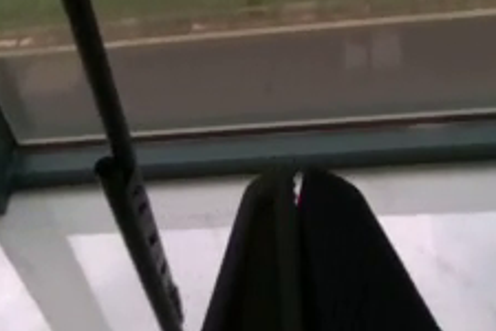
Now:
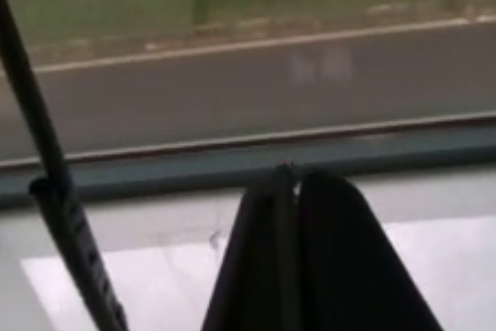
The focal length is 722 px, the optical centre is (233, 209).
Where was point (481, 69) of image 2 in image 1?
out of view
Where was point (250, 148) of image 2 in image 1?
[299, 132]
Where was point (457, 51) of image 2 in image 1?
out of view
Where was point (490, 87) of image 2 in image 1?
out of view
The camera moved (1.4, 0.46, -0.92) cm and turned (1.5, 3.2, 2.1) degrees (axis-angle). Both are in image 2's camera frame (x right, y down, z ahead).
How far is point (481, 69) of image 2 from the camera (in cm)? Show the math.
Same point in image 1: out of view, so can't triangulate
Depth ≈ 141.6 cm
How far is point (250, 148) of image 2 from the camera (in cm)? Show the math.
Same point in image 1: (299, 132)
Lens distortion: small
Corrected for the turn = (299, 132) rotated by (-1.5, -3.2, -2.1) degrees = (256, 150)
Parallax in x = 256 - 250 = 6 px, too small to triangulate
Depth ≈ 150.9 cm
